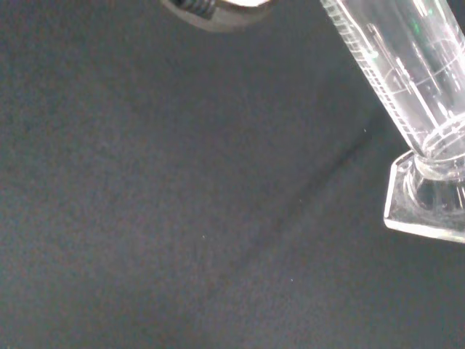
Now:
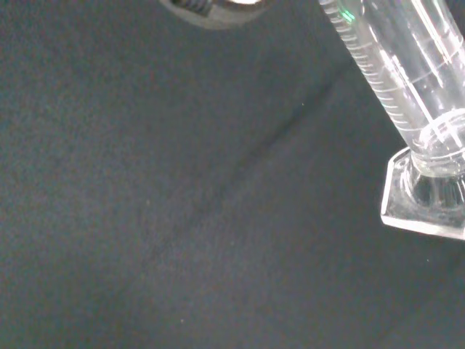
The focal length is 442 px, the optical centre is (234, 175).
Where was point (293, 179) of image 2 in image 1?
[355, 211]
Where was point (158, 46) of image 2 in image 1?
[213, 79]
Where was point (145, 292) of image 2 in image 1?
[202, 332]
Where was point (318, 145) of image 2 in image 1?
[382, 173]
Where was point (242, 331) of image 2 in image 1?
out of view
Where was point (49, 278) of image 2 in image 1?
[105, 318]
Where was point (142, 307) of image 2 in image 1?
[199, 348]
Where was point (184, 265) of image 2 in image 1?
[241, 303]
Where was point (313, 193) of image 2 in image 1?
[378, 224]
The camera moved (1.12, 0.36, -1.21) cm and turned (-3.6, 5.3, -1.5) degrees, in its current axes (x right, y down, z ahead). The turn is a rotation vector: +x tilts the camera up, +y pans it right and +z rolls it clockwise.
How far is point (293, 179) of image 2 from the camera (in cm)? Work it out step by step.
Match in image 1: (355, 211)
Lens distortion: small
Without the rotation = (355, 211) rotated by (3.6, -5.3, 1.5) degrees = (311, 185)
Shift in x = 311 - 293 = 18 px
Pixels from centre = 311 - 234 = 77 px
Depth = (focal length × move right - pixels from centre × move ahead) / shift = (442 × 1.12 - 77 × (-1.21)) / 18 = (495.04 - (-93.17)) / 18 = 588.21 / 18 = 32.7 cm
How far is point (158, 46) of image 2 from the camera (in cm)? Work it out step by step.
Match in image 1: (213, 79)
Lens distortion: small
Without the rotation = (213, 79) rotated by (3.6, -5.3, 1.5) degrees = (174, 47)
Shift in x = 174 - 158 = 16 px
Pixels from centre = 174 - 234 = -60 px
Depth = (focal length × move right - pixels from centre × move ahead) / shift = (442 × 1.12 - (-60) × (-1.21)) / 16 = (495.04 - 72.6) / 16 = 422.44 / 16 = 26.4 cm
